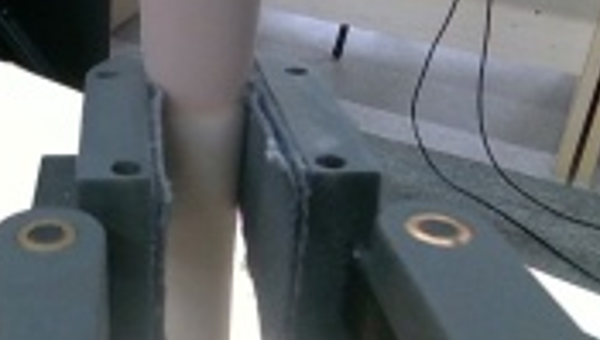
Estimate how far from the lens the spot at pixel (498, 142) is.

1788 millimetres

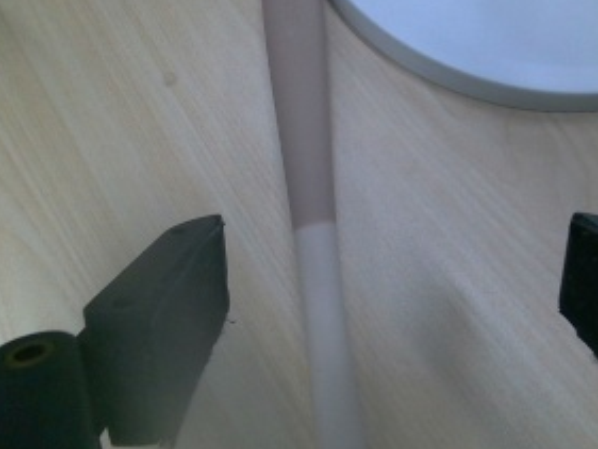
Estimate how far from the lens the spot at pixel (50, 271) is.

172 millimetres

